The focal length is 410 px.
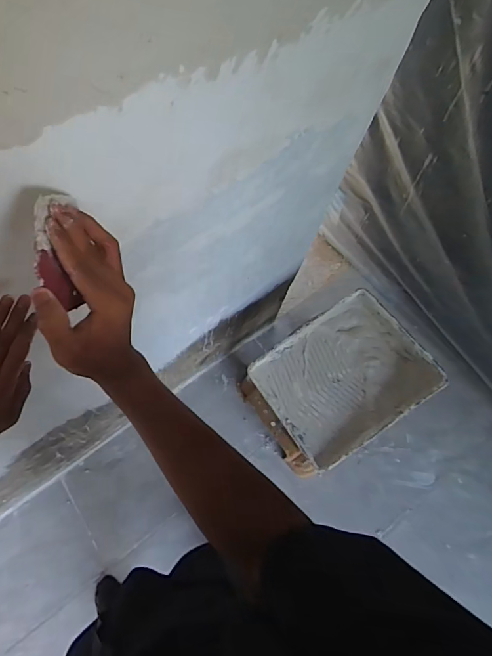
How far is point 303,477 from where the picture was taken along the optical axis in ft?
4.598

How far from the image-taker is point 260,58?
389mm

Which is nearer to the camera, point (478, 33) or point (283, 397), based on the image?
point (478, 33)

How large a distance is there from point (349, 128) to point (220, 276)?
353 millimetres

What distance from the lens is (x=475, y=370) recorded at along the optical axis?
1450 mm

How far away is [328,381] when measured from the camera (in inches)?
41.15

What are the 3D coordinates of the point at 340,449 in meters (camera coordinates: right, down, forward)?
(0.193, 0.253, 0.993)

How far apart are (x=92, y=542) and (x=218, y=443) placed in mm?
1083

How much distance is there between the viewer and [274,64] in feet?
1.345

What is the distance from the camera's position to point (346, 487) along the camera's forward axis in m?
1.409

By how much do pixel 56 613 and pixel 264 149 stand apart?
1351mm

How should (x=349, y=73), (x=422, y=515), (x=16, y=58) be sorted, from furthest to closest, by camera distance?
(x=422, y=515), (x=349, y=73), (x=16, y=58)

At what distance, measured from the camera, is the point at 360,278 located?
1.623 m

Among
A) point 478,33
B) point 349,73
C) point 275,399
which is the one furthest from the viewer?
point 275,399

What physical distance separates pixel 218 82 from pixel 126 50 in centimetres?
11.7

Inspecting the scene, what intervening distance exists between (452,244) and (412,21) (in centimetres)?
64.3

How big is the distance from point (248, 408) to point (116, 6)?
4.214ft

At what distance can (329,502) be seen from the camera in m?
1.387

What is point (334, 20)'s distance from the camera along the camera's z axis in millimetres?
414

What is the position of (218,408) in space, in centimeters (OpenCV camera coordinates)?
(-11.1, 26.2, 146.2)

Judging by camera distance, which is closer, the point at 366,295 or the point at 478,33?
the point at 478,33

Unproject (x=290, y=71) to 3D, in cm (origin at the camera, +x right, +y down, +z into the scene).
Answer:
(4.8, -28.7, 43.9)
